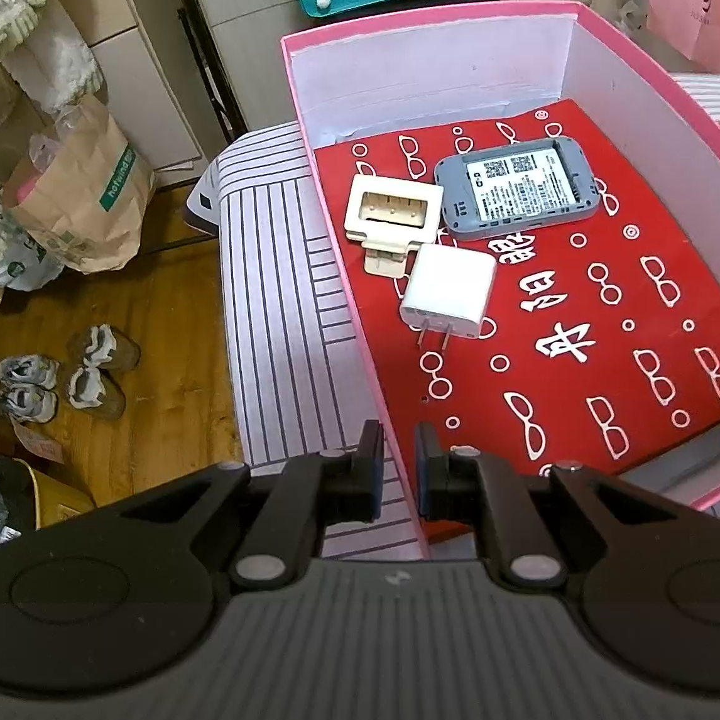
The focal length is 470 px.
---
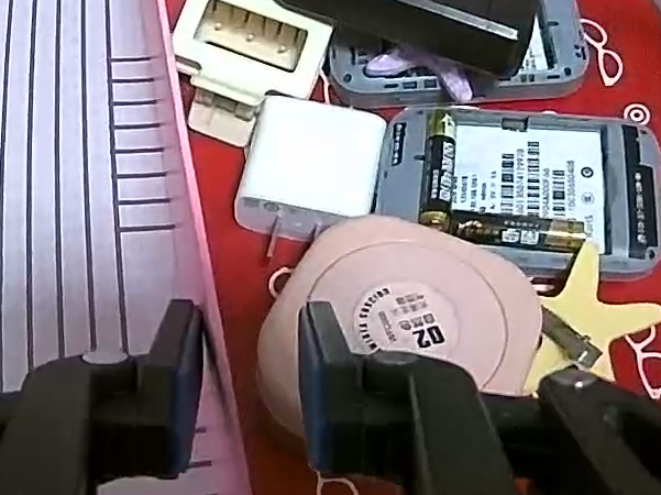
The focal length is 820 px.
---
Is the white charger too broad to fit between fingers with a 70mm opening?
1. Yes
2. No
2

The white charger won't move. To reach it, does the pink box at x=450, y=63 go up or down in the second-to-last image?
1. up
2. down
2

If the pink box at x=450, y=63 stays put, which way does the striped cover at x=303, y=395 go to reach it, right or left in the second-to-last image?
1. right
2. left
1

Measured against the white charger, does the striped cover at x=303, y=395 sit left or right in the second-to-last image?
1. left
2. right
1

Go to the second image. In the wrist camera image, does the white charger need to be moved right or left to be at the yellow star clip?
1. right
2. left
1

